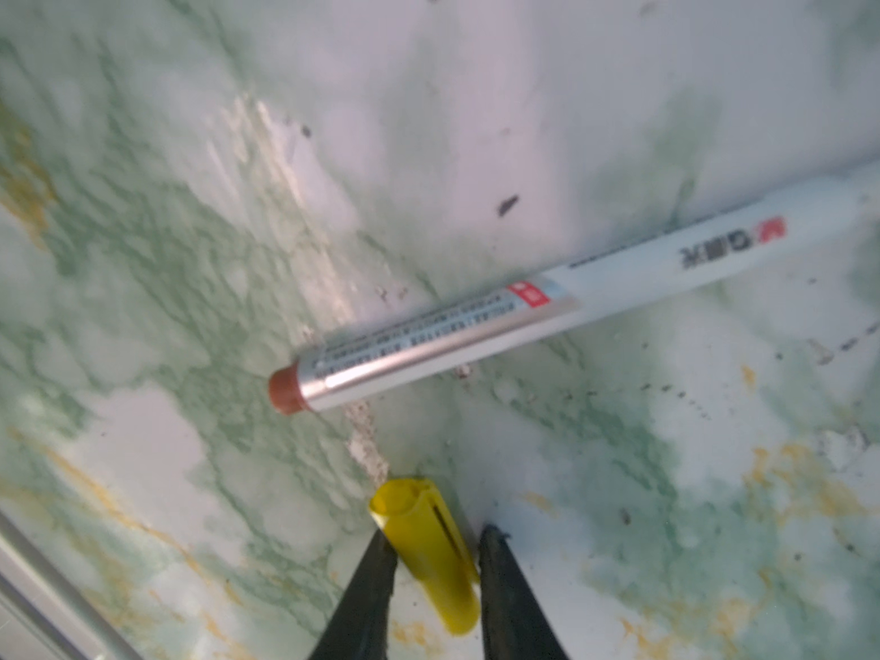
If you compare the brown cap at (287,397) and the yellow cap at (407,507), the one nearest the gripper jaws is the yellow cap.
